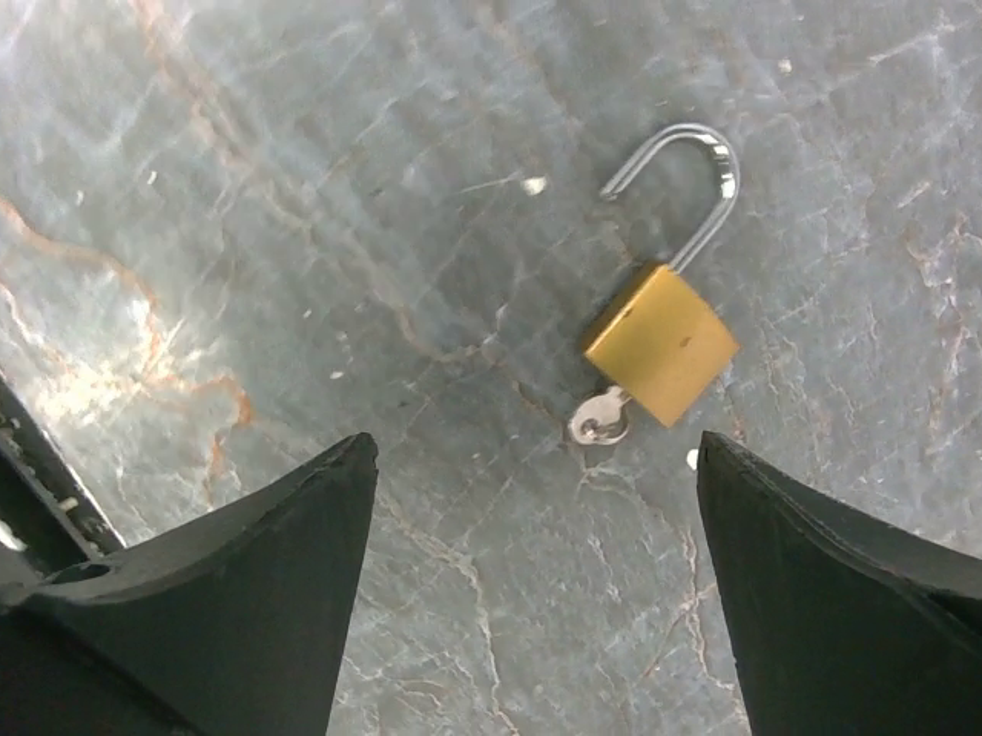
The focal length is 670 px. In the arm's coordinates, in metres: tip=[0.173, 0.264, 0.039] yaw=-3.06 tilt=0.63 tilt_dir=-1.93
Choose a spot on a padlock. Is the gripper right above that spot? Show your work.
Padlock: at (660, 344)
Where the gripper would land: (503, 400)
Gap right in the image ≈ 0.039 m
Gap up in the image ≈ 0.016 m
Image right, in the arm's axes = (cos(yaw), sin(yaw)) = (cos(-3.06), sin(-3.06)) = (-0.997, -0.082)
Image up, in the arm's axes = (-sin(yaw), cos(yaw)) = (0.082, -0.997)
Move = gap right · image right + gap up · image up = 0.039 · (-0.997, -0.082) + 0.016 · (0.082, -0.997) = (-0.038, -0.019) m
Target = tip + move = (0.173, 0.264) + (-0.038, -0.019) = (0.135, 0.245) m
Length of the move = √((-0.038)² + (-0.019)²) = 0.042 m
Lined up (within 0.02 m)? 0.042 ≥ 0.02, so no
